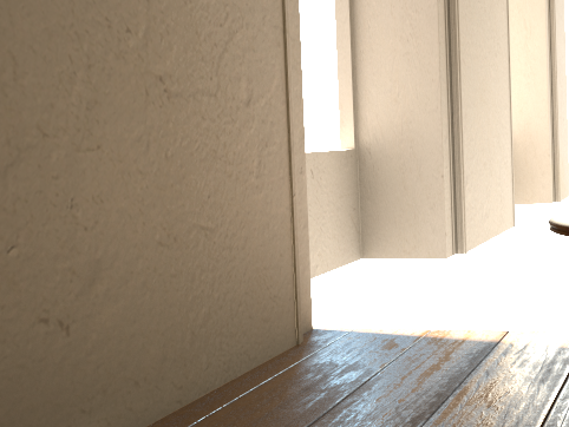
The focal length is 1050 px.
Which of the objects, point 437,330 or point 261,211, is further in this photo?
point 437,330

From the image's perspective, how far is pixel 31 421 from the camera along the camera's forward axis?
4.01 m

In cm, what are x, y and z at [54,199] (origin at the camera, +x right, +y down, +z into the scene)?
(-88, -5, 416)

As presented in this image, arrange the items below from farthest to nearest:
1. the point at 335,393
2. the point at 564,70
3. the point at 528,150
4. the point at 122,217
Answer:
the point at 564,70 → the point at 528,150 → the point at 335,393 → the point at 122,217

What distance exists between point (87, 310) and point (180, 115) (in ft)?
3.86

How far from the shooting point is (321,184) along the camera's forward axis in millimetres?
9787

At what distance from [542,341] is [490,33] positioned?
7.01 metres

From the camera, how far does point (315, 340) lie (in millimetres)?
6566

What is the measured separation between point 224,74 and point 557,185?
13.6 m

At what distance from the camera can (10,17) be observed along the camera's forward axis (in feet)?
12.9

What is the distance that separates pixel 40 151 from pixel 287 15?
2635 mm

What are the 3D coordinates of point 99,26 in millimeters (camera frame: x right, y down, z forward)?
(-763, -780, 4463)

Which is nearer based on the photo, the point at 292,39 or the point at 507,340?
the point at 507,340

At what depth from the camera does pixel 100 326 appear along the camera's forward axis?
445 centimetres

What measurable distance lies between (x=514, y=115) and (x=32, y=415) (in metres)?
14.9

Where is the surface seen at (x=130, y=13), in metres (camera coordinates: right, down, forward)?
(-0.67, -0.88, 4.69)

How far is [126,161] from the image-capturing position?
183 inches

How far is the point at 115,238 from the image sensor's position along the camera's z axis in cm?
456

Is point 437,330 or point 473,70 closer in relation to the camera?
point 437,330

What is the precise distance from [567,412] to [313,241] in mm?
5135

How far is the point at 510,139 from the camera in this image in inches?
535

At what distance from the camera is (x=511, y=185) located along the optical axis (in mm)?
13621

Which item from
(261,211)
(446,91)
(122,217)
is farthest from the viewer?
(446,91)
